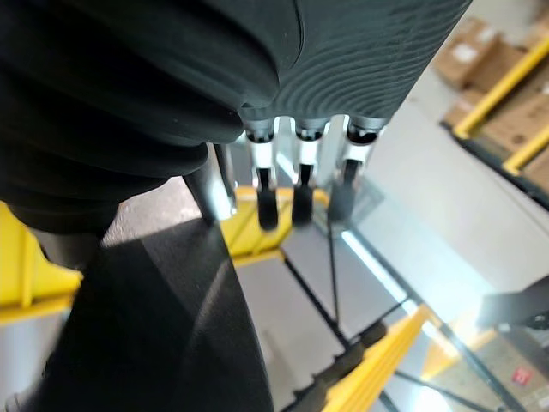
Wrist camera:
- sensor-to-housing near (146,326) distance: 6.3 cm.
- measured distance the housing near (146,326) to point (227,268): 3.4 cm.
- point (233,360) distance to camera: 7.0 cm.
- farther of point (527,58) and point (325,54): Point (527,58).
